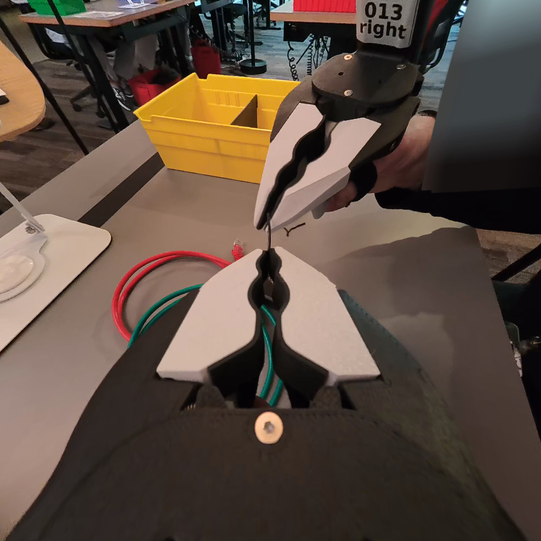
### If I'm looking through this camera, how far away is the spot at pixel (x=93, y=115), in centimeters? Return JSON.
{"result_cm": 233.7}

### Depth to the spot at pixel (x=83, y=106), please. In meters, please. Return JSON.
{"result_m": 2.478}

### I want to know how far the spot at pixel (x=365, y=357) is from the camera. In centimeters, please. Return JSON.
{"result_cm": 6.8}

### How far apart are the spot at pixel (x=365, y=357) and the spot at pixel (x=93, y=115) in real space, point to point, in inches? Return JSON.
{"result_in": 131.9}

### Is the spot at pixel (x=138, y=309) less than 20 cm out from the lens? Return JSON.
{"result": false}

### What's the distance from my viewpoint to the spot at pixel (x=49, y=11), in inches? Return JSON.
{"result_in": 61.7}

